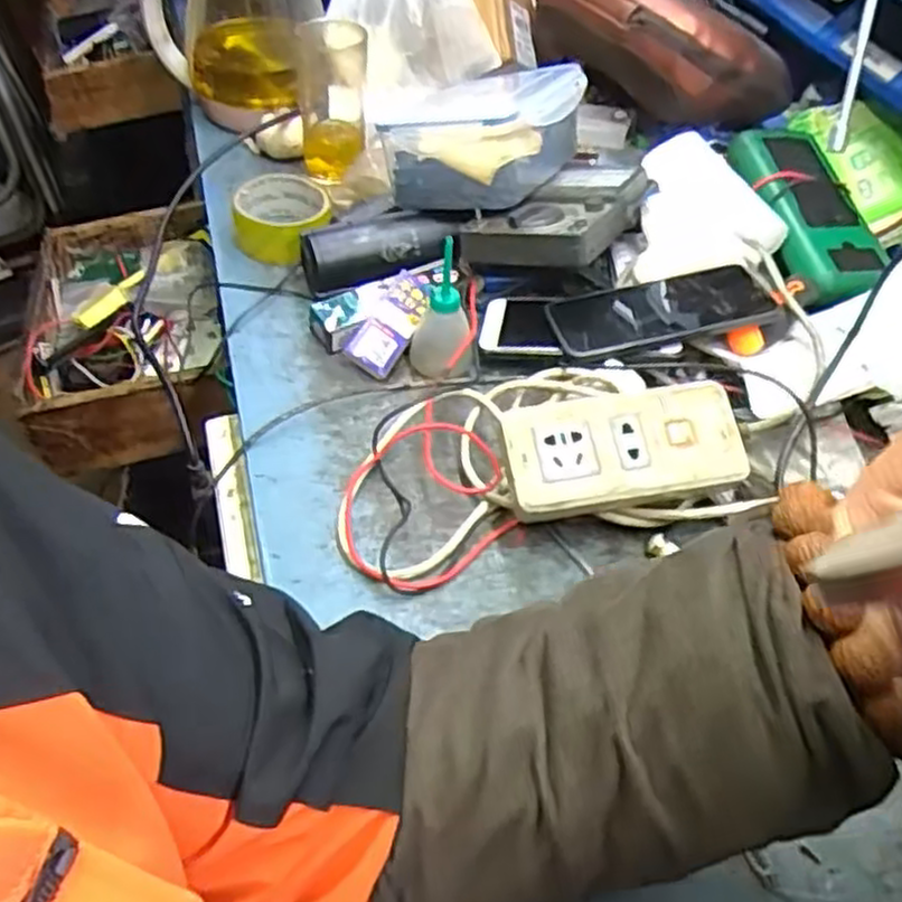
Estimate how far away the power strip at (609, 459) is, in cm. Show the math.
Edges: (504, 471), (740, 432)
Actual span ~ 15.5 cm
Span in the image = sqrt((740 - 504)**2 + (471 - 432)**2) = 239 px
Focal length ~ 830 px
Distance = focal length * actual span / span in the image = 830 * 15.5 / 239 = 53.8 cm
